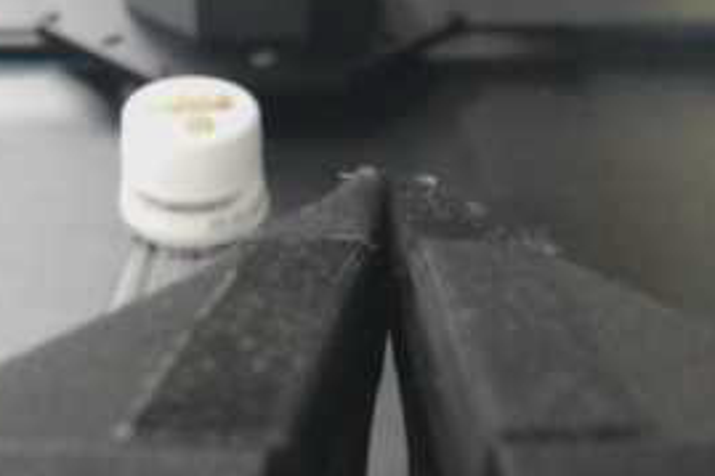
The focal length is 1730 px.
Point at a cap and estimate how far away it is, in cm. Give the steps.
Location: (190, 155)
Opposite edges: (192, 75), (192, 245)
Size in pixels = 245 − 75 = 170 px
Actual size ≈ 4.0 cm
Distance = focal length × actual size ÷ size in pixels = 1730 × 4.0 ÷ 170 = 40.7 cm
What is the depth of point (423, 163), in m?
0.748
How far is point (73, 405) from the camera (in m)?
0.094
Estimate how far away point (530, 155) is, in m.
0.753
